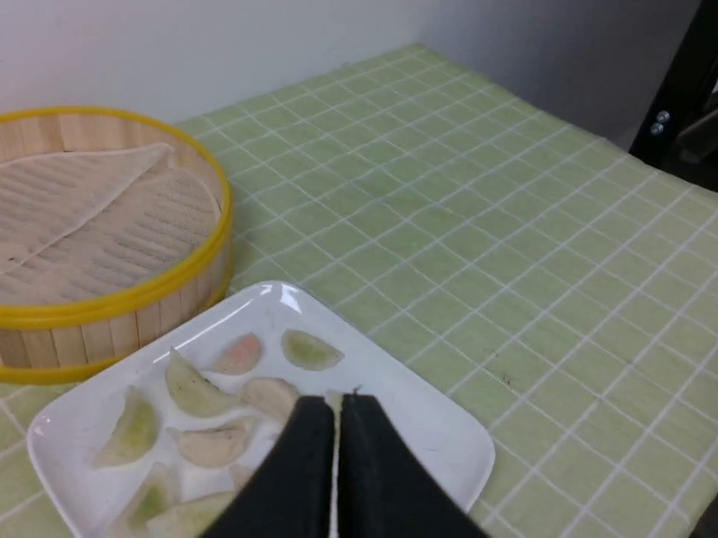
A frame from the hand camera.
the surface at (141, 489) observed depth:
16 in
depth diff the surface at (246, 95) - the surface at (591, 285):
6 in
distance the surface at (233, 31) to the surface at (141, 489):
20 in
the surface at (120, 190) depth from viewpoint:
23 in
